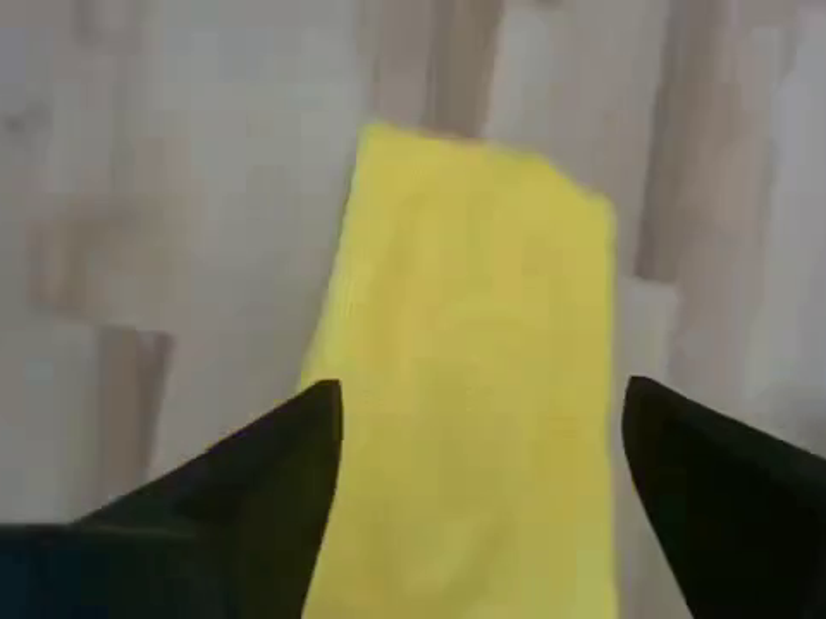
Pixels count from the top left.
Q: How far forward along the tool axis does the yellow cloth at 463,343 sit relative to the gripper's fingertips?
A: 0.084 m
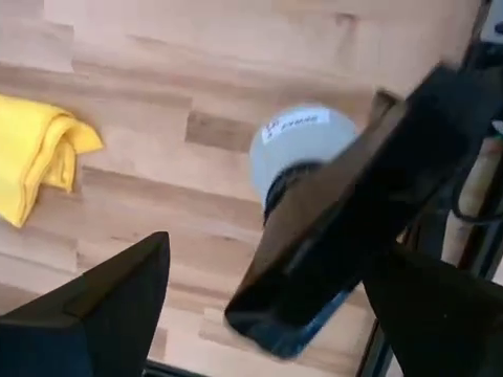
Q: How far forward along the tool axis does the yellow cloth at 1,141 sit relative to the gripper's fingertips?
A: 0.246 m
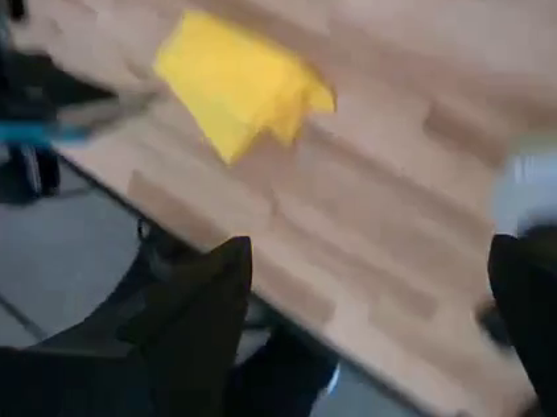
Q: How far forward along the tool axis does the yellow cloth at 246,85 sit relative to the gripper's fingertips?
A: 0.358 m
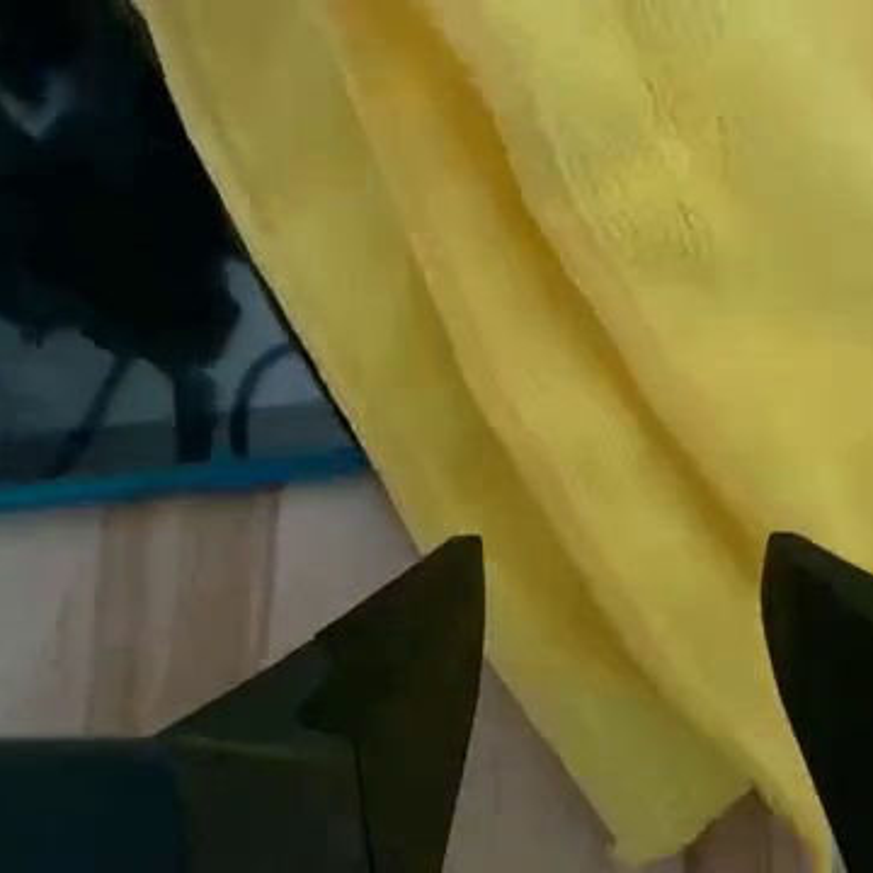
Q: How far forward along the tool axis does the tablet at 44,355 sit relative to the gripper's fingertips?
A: 0.028 m
